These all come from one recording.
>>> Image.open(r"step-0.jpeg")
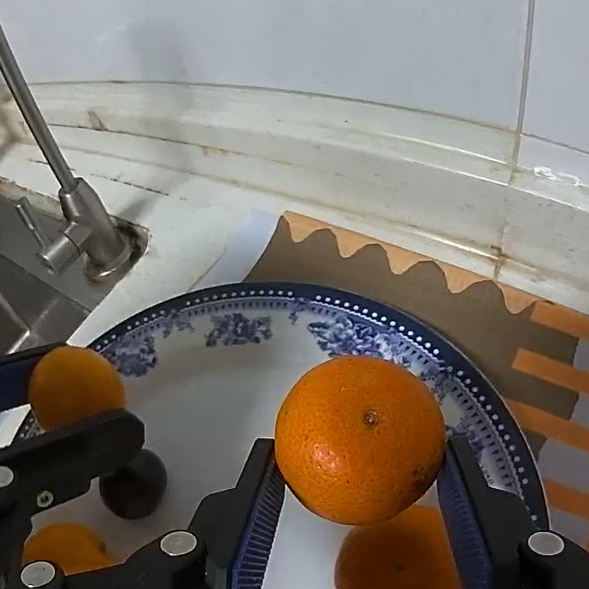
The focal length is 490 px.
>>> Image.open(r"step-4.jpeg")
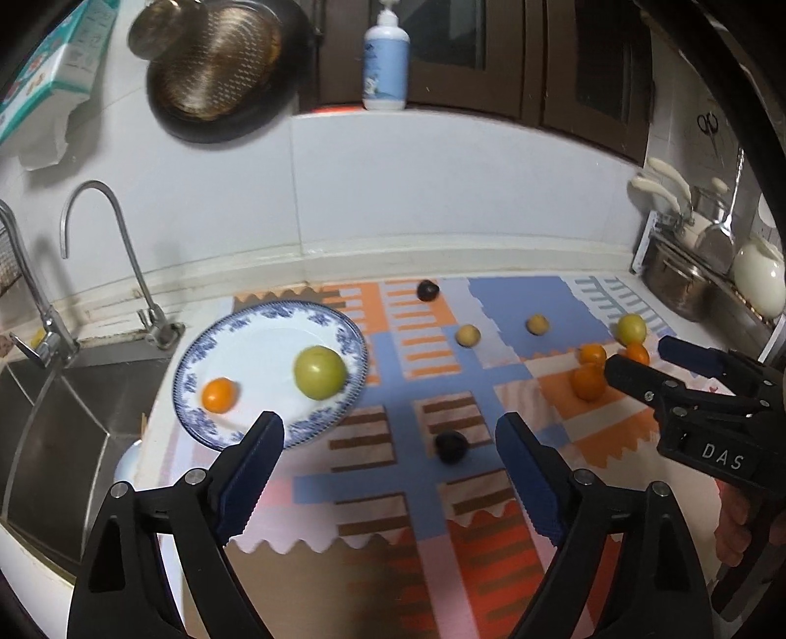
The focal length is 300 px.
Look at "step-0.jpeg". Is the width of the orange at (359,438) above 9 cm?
no
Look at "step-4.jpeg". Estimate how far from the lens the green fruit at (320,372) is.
24.9 cm
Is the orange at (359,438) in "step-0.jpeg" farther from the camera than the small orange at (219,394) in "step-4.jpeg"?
no
